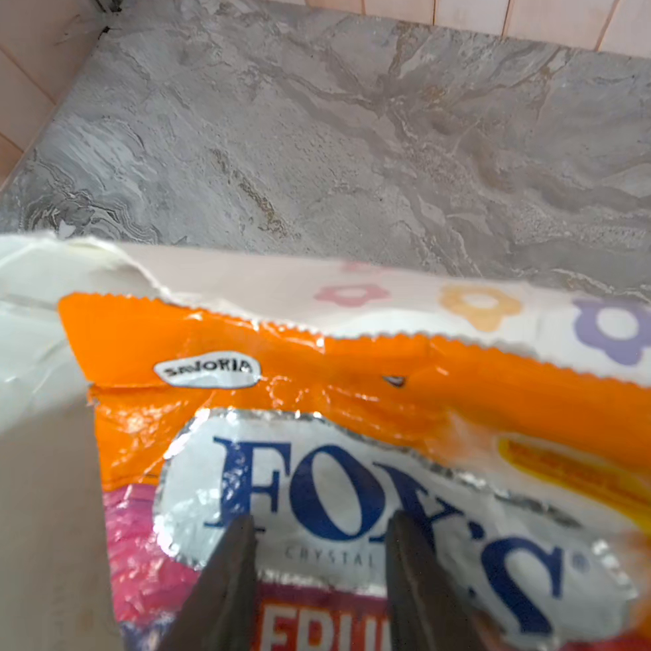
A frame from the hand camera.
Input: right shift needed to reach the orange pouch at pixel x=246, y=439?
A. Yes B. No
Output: B
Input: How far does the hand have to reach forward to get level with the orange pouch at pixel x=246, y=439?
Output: 9 mm
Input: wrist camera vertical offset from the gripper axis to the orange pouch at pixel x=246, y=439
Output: up: 18 mm
